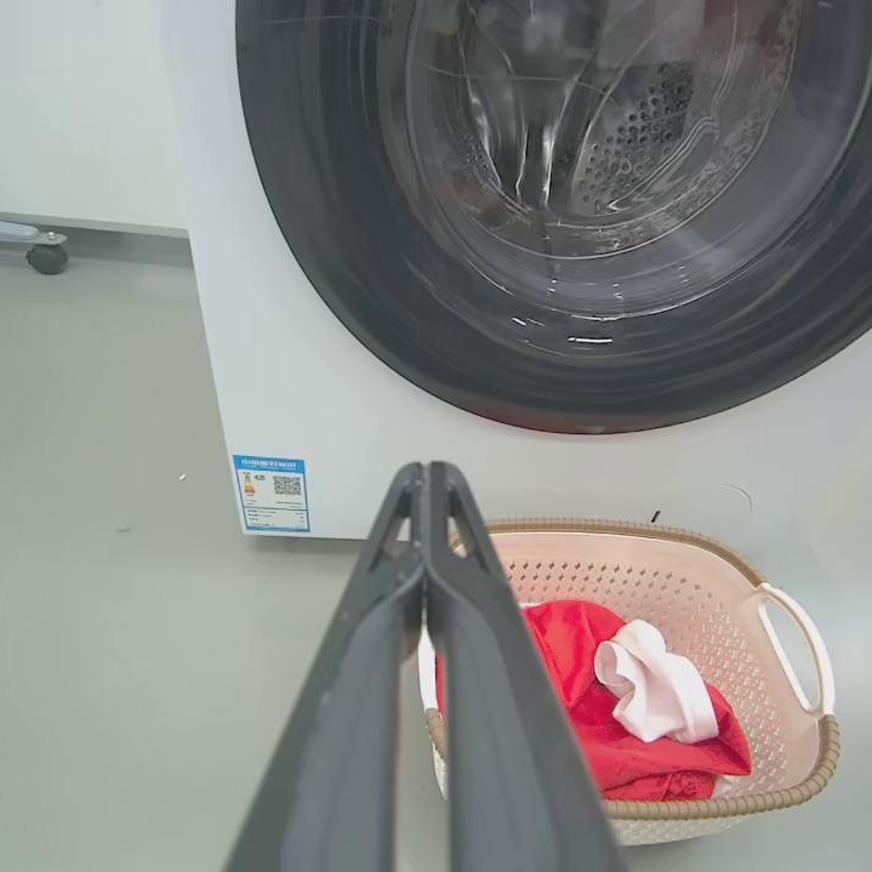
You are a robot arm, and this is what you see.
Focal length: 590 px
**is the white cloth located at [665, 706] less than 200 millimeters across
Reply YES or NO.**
YES

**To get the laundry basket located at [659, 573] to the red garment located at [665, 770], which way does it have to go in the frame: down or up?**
Down

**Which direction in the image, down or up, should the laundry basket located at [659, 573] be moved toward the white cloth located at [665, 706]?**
Down

